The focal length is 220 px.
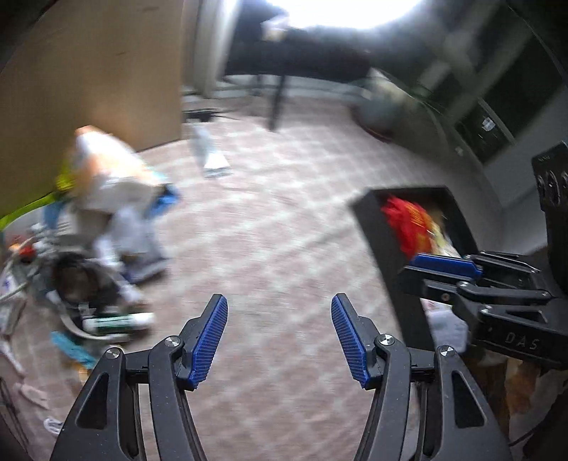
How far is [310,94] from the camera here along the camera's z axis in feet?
1.69

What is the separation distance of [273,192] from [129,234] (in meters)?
0.22

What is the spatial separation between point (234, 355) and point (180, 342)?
0.19 metres

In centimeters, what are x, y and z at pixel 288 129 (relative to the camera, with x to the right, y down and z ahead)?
(1.6, -23.4, 42.3)

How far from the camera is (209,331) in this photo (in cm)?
8.6

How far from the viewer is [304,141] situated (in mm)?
423

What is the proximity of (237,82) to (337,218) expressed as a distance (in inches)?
13.99

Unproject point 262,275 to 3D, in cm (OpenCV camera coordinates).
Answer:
(-2.5, 4.6, 28.6)

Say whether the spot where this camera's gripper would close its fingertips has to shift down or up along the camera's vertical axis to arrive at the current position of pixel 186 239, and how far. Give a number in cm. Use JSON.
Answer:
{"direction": "up", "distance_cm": 3.6}

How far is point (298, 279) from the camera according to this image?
300mm

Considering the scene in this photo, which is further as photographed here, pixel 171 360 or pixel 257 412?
pixel 257 412

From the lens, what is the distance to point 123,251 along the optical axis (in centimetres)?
19.9

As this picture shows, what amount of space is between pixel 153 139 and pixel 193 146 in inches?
2.89

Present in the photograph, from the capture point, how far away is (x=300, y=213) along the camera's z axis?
34.5cm

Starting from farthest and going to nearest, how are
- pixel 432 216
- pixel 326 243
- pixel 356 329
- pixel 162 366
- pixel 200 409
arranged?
pixel 432 216, pixel 326 243, pixel 200 409, pixel 356 329, pixel 162 366

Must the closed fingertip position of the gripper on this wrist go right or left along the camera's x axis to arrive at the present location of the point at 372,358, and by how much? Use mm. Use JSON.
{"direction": "right", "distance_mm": 33}

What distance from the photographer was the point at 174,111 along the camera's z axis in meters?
0.27

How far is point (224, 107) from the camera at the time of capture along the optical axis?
1.299 feet

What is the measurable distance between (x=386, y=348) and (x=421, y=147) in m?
0.86

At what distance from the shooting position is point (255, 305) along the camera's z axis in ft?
0.88

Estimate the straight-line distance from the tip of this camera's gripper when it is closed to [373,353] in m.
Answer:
0.07

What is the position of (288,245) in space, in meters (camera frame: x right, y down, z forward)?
(0.010, 0.009, 0.315)

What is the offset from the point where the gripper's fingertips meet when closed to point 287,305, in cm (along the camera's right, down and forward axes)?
(0.9, 5.1, 15.0)

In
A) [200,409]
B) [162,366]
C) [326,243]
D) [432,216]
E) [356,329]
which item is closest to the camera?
[162,366]

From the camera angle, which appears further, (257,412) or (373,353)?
(257,412)

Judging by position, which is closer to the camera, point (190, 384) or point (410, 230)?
point (190, 384)

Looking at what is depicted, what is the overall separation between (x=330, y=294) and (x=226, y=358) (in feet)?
0.55
